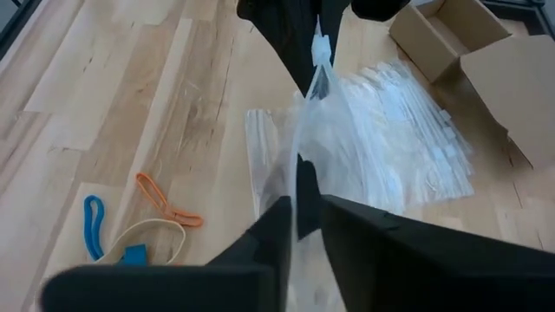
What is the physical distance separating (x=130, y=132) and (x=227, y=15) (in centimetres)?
21.6

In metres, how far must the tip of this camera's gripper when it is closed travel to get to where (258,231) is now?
0.040

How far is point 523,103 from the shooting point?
329 mm

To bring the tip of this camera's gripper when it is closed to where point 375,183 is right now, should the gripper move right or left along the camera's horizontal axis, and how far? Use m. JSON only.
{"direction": "right", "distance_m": 0.093}

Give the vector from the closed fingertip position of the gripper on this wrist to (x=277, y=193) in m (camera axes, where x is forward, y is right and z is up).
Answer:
(0.182, -0.013, -0.019)

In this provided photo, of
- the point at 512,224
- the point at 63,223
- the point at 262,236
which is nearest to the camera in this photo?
the point at 262,236

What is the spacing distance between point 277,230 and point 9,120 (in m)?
0.367

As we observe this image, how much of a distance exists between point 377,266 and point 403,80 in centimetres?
36.3

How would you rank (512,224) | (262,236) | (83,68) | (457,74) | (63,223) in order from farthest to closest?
(457,74)
(83,68)
(512,224)
(63,223)
(262,236)

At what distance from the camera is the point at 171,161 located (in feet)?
0.969

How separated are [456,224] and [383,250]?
292 millimetres

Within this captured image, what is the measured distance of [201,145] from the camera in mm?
306

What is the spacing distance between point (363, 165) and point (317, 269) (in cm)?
12.2

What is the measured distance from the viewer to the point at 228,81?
13.65 inches

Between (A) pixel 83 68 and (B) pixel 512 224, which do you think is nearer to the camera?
(B) pixel 512 224

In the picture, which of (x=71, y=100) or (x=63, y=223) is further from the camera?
(x=71, y=100)

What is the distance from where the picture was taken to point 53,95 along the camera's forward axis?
1.029 ft

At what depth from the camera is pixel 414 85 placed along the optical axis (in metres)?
0.369

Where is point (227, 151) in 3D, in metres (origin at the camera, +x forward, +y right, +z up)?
(0.307, -0.057, 0.007)

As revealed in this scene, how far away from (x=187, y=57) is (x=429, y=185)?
32.9 centimetres

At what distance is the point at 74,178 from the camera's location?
277 millimetres

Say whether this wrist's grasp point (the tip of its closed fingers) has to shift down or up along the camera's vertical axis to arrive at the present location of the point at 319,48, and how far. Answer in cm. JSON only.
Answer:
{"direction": "up", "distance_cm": 8.0}

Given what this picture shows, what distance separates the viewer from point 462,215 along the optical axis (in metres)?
0.301

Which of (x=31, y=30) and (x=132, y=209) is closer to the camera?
(x=132, y=209)

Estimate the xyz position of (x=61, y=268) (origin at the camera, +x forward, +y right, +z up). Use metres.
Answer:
(0.243, -0.191, -0.097)

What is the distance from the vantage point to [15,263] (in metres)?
0.241

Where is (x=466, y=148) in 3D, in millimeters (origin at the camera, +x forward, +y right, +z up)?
(337, 226, 11)
